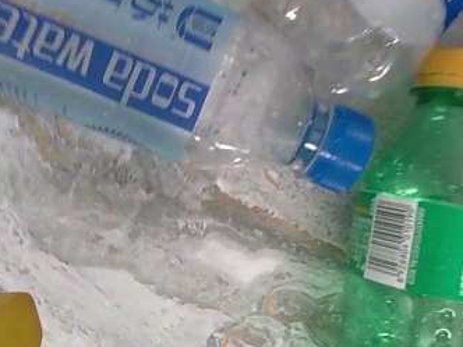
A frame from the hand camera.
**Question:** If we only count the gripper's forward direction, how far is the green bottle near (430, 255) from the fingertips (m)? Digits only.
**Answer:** 0.081

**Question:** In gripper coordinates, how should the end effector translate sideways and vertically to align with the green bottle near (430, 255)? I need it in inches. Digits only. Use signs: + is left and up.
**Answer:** (-2.1, -2.1)

